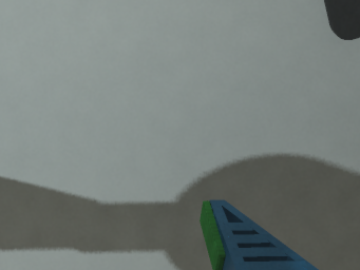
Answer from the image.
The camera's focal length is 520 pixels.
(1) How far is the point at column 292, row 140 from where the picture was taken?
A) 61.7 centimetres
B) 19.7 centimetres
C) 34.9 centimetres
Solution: B
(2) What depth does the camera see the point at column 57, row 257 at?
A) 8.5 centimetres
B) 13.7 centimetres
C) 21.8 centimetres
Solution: C
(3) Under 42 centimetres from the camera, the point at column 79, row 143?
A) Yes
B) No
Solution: A
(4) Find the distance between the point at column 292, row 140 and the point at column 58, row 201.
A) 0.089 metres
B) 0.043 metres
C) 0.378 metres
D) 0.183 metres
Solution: A
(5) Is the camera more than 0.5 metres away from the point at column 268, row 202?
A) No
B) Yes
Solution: A
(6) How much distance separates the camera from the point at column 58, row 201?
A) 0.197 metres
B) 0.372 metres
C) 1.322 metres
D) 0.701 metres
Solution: A
